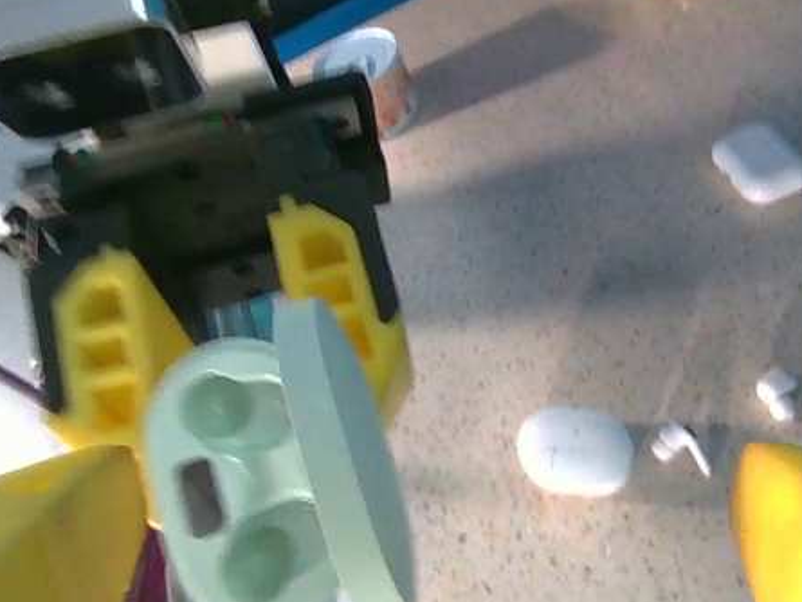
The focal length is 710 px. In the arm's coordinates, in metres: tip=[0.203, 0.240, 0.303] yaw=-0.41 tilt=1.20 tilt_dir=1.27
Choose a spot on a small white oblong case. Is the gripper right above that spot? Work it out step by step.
Small white oblong case: pixel (761, 163)
Spot straight below the gripper: below the image
Error right in the image ≈ 0.137 m
Error up in the image ≈ 0.283 m
Image right, in the arm's axes = (cos(yaw), sin(yaw)) = (cos(-0.41), sin(-0.41)) = (0.917, -0.399)
Image up, in the arm's axes = (-sin(yaw), cos(yaw)) = (0.399, 0.917)
Move = error right · image right + error up · image up = 0.137 · (0.917, -0.399) + 0.283 · (0.399, 0.917) = (0.239, 0.205) m
Goal = tip + move = (0.203, 0.240) + (0.239, 0.205) = (0.442, 0.445) m
Length of the move = √(0.239² + 0.205²) = 0.315 m
Lined up (within 0.02 m)? 0.315 ≥ 0.02, so no
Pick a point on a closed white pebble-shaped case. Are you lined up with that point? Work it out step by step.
Closed white pebble-shaped case: pixel (575, 449)
Spot straight below the gripper: below the image
Error right in the image ≈ -0.003 m
Error up in the image ≈ 0.114 m
Image right, in the arm's axes = (cos(yaw), sin(yaw)) = (cos(-0.41), sin(-0.41)) = (0.917, -0.399)
Image up, in the arm's axes = (-sin(yaw), cos(yaw)) = (0.399, 0.917)
Move = error right · image right + error up · image up = -0.003 · (0.917, -0.399) + 0.114 · (0.399, 0.917) = (0.043, 0.106) m
Goal = tip + move = (0.203, 0.240) + (0.043, 0.106) = (0.246, 0.346) m
Length of the move = √(0.043² + 0.106²) = 0.114 m
Lined up (within 0.02 m)? 0.114 ≥ 0.02, so no
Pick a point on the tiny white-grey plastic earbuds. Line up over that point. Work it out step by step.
Tiny white-grey plastic earbuds: pixel (680, 447)
Spot straight below the gripper: below the image
Error right in the image ≈ 0.049 m
Error up in the image ≈ 0.116 m
Image right, in the arm's axes = (cos(yaw), sin(yaw)) = (cos(-0.41), sin(-0.41)) = (0.917, -0.399)
Image up, in the arm's axes = (-sin(yaw), cos(yaw)) = (0.399, 0.917)
Move = error right · image right + error up · image up = 0.049 · (0.917, -0.399) + 0.116 · (0.399, 0.917) = (0.091, 0.087) m
Goal = tip + move = (0.203, 0.240) + (0.091, 0.087) = (0.294, 0.327) m
Length of the move = √(0.091² + 0.087²) = 0.126 m
Already lined up (within 0.02 m)? 0.126 ≥ 0.02, so no
